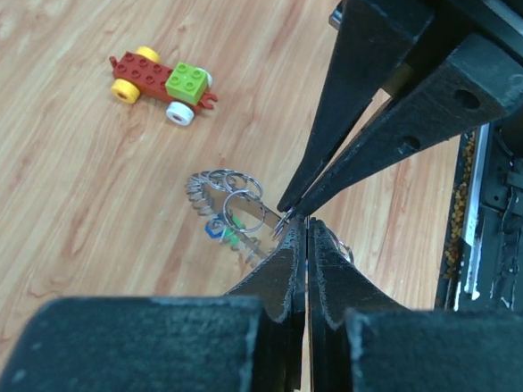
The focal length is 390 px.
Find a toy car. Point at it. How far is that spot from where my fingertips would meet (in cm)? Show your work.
Where the fingertips would meet: pixel (307, 226), depth: about 14.9 cm
Toy car: pixel (177, 86), depth: about 39.0 cm
Forward = object depth - fingertip depth = 39.0 - 14.9 = 24.1 cm
Right of the fingertips: about -13.5 cm
Down from the fingertips: about -11.4 cm
Straight-line distance = sqrt(forward^2 + right^2 + down^2) = sqrt(24.1^2 + (-13.5)^2 + (-11.4)^2) = 29.9 cm
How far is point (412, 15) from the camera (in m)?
0.097
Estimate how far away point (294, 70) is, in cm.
47.7
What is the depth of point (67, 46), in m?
0.436
